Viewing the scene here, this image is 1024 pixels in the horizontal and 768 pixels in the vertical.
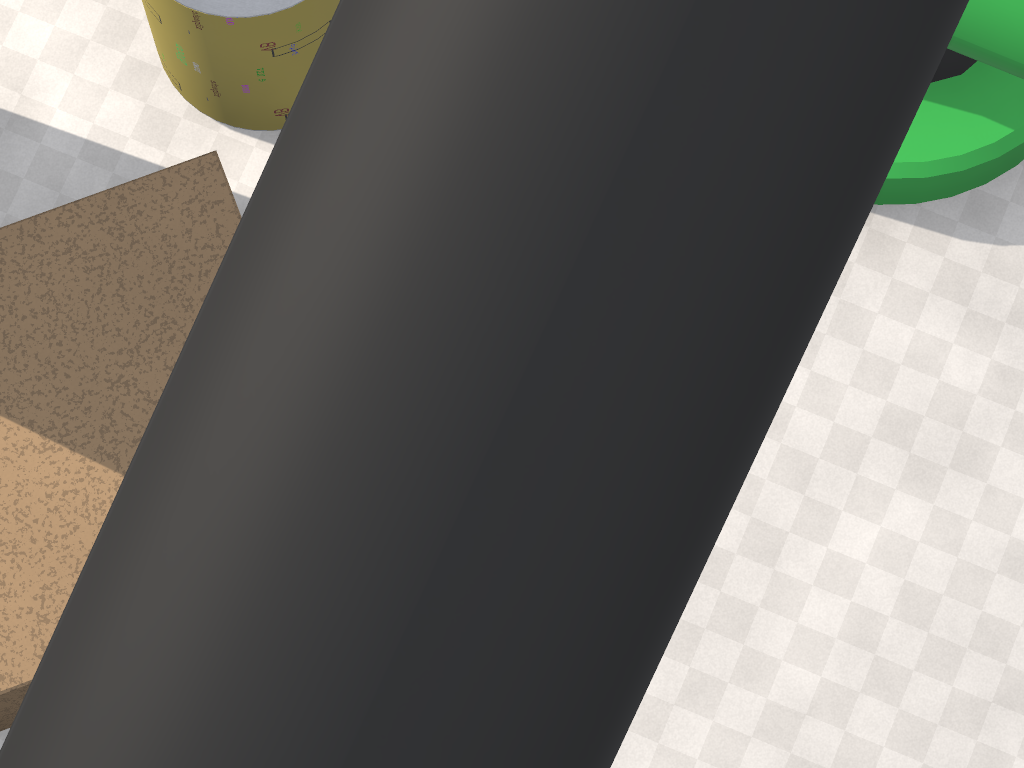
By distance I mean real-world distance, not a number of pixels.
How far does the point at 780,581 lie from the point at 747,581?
0.010 meters

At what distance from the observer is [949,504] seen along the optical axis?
983 millimetres

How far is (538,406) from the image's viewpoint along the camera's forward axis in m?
0.404

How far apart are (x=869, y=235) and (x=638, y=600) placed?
598mm

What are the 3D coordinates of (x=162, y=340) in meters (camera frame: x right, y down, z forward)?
(-0.107, -0.013, 0.939)

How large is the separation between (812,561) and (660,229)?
1.915 ft

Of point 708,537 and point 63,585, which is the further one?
point 63,585

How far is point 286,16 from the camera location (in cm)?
91.8

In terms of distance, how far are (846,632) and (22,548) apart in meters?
0.259

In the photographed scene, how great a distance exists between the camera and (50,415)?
0.933 metres

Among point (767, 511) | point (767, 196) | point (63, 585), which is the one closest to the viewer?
point (767, 196)

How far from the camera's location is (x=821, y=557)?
97.8 cm

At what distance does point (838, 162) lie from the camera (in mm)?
416

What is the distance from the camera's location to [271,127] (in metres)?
1.006

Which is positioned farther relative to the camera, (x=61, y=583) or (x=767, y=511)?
(x=767, y=511)

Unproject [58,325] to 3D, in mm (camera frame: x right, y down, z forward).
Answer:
(-138, -18, 940)

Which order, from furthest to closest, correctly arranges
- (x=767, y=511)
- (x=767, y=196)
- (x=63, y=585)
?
(x=767, y=511)
(x=63, y=585)
(x=767, y=196)

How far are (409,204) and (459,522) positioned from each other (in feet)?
0.139

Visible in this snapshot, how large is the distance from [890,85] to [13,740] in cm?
15.2

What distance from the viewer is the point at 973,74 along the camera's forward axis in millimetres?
982

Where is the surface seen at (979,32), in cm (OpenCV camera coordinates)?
(13.3, -10.0, 87.8)

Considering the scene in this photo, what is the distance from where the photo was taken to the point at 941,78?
3.216 ft
